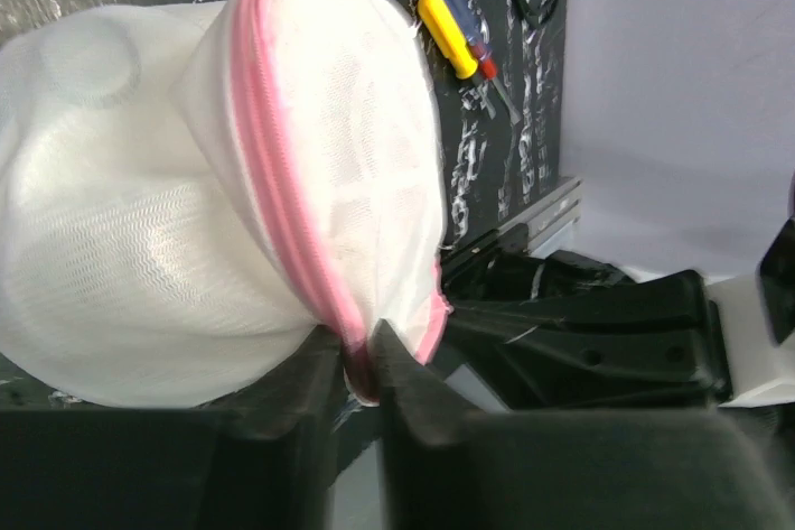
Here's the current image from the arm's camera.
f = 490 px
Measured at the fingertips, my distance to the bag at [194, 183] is 0.062 metres.
